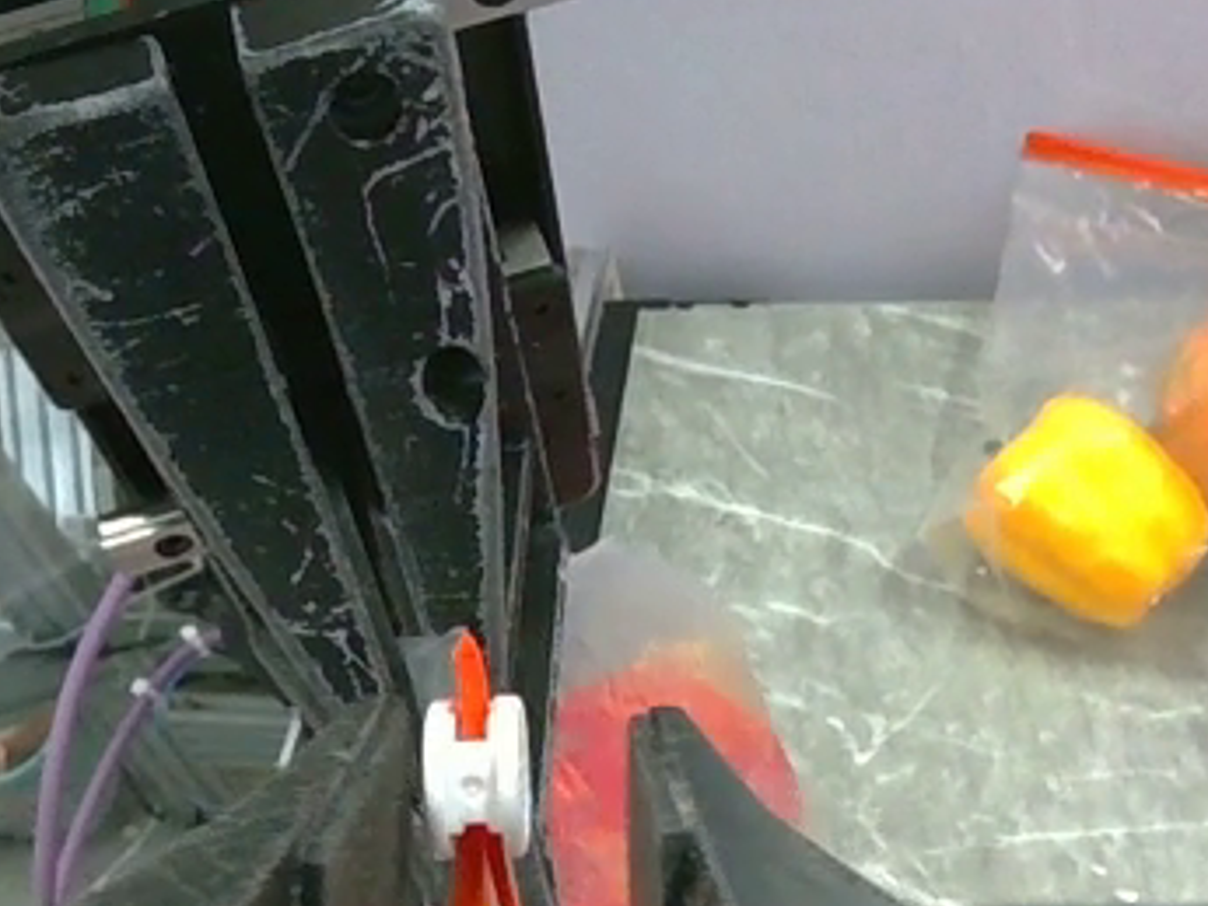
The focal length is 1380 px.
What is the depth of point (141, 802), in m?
1.473
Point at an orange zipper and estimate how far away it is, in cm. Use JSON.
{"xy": [1055, 148], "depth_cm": 63.7}
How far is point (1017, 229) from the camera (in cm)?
64.1
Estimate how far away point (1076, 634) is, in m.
0.548
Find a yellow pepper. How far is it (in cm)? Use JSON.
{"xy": [1080, 512], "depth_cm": 50.6}
